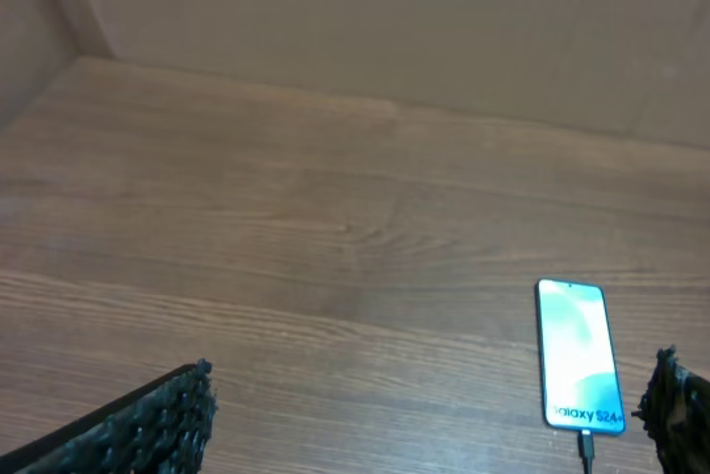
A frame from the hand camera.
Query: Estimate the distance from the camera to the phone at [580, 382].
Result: 419 millimetres.
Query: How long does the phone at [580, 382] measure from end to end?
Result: 153 millimetres.
